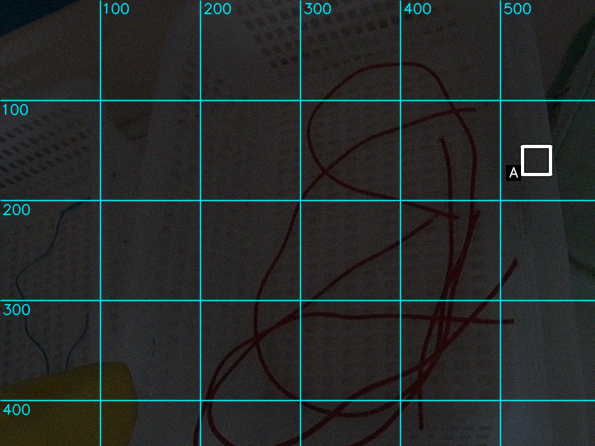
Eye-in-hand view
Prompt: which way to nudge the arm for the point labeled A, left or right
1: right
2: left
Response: 1

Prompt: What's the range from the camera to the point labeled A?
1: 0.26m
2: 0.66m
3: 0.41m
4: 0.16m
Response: 1

